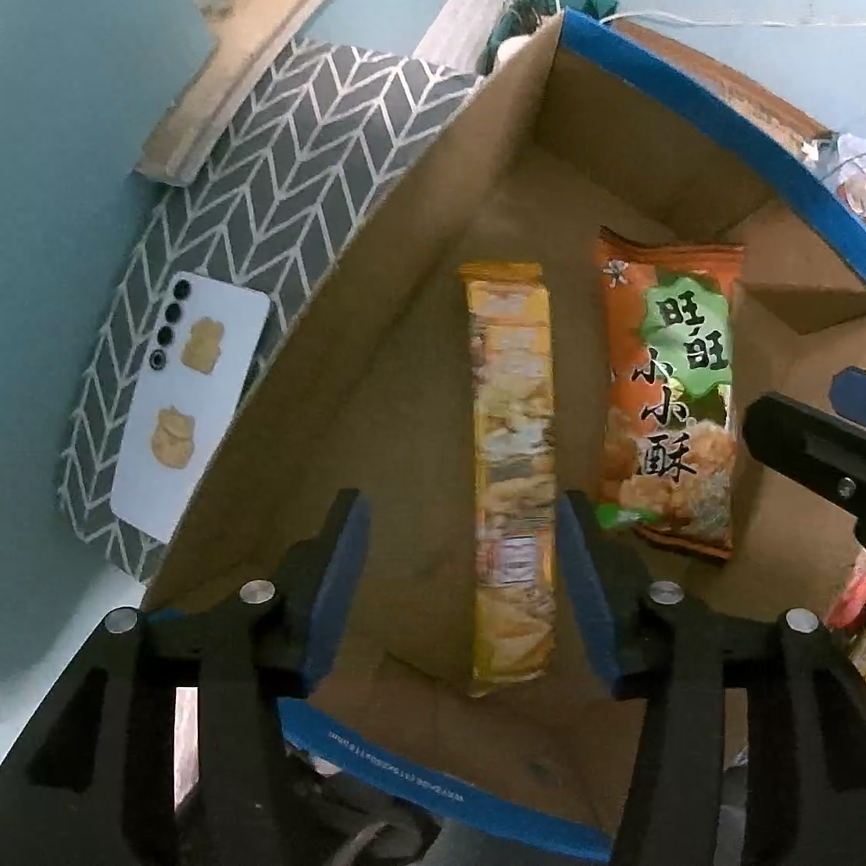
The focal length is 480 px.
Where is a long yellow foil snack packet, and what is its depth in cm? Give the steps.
Position in the image: (513, 476)
Edge pixels: (474, 479), (555, 477)
Span in pixels = sqrt((555 - 474)^2 + (479 - 477)^2) = 81 px
Real span ≈ 3.8 cm
Depth = focal length * real span / span in pixels = 480 * 3.8 / 81 = 22.5 cm
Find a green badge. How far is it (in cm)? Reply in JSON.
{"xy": [689, 334], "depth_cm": 20.5}
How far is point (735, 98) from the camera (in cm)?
104.7
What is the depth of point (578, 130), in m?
0.228
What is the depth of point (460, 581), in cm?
23.4
